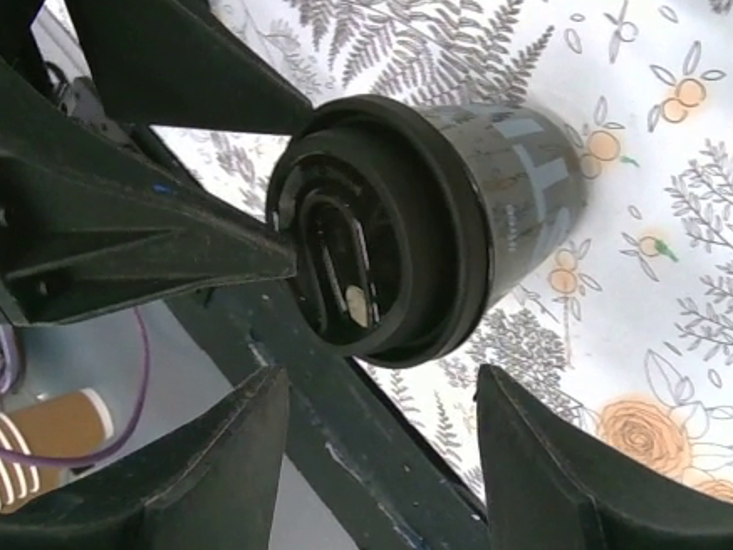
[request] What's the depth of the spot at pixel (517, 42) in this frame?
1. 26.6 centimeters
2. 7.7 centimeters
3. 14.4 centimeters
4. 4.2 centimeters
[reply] 1.
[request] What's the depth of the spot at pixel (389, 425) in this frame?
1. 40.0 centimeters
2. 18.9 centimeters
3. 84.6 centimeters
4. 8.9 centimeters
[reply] 1.
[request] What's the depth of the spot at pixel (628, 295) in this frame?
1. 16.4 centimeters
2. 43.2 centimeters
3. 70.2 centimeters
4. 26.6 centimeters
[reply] 4.
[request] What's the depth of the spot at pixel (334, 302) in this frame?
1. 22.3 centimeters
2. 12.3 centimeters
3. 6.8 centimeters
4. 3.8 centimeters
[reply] 1.
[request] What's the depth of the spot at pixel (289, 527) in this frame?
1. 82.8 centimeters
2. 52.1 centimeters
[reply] 2.
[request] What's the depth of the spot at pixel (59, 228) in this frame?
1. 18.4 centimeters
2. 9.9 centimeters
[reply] 1.
